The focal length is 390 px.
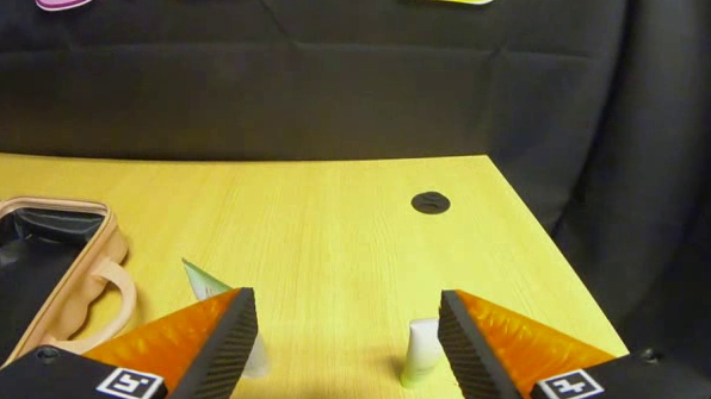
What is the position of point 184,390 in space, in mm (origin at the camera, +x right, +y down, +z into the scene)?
(-42, 58, 80)

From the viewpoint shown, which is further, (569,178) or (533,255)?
(569,178)

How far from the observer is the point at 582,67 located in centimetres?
54.7

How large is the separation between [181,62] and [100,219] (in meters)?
0.266

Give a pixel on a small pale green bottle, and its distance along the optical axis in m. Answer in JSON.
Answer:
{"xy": [421, 353], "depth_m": 0.238}

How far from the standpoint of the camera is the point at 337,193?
21.77 inches

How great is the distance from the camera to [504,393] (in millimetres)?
81

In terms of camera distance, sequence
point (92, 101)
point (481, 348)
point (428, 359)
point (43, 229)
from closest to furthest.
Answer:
point (481, 348) → point (428, 359) → point (43, 229) → point (92, 101)

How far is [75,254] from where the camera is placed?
38.5 cm

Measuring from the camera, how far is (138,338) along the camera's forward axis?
10.1cm

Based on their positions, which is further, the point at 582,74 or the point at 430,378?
the point at 582,74

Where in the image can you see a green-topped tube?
(212, 286)

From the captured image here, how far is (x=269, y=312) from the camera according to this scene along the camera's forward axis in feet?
1.209

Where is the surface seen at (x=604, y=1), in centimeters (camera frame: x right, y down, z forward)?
(43.9, -35.5, 46.5)

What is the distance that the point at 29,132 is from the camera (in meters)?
0.502

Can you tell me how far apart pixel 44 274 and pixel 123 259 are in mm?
115

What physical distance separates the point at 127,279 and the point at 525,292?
1.372 ft

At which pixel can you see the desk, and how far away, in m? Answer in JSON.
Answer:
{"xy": [316, 214], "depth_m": 0.510}

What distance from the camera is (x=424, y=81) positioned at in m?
0.532

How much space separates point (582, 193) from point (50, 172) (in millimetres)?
1062
